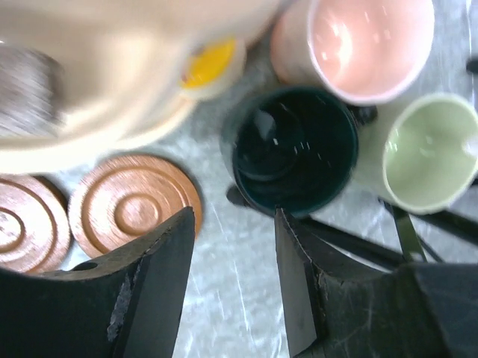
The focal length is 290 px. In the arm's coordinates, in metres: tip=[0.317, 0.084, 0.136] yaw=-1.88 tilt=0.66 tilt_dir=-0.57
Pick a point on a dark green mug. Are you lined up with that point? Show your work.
Dark green mug: at (289, 139)
Going straight down, the gripper lands at: (214, 166)
Gap right in the image ≈ 0.069 m
Gap up in the image ≈ 0.023 m
Image right, in the arm's axes = (cos(yaw), sin(yaw)) = (cos(-1.88), sin(-1.88)) = (-0.304, -0.953)
Image up, in the arm's axes = (-sin(yaw), cos(yaw)) = (0.953, -0.304)
Move = gap right × image right + gap up × image up = 0.069 × (-0.304, -0.953) + 0.023 × (0.953, -0.304) = (0.001, -0.073) m
Target = tip + move = (0.317, 0.084) + (0.001, -0.073) = (0.318, 0.011) m
Length of the move = √(0.001² + (-0.073)²) = 0.073 m
Lined up (within 0.02 m)? 0.073 ≥ 0.02, so no
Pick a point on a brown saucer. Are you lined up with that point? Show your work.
Brown saucer: at (130, 193)
Going straight down, the gripper lands at: (214, 166)
Gap right in the image ≈ -0.074 m
Gap up in the image ≈ -0.019 m
Image right, in the arm's axes = (cos(yaw), sin(yaw)) = (cos(-1.88), sin(-1.88)) = (-0.304, -0.953)
Image up, in the arm's axes = (-sin(yaw), cos(yaw)) = (0.953, -0.304)
Move = gap right × image right + gap up × image up = -0.074 × (-0.304, -0.953) + (-0.019) × (0.953, -0.304) = (0.004, 0.076) m
Target = tip + move = (0.317, 0.084) + (0.004, 0.076) = (0.321, 0.160) m
Length of the move = √(0.004² + 0.076²) = 0.076 m
Lined up (within 0.02 m)? 0.076 ≥ 0.02, so no
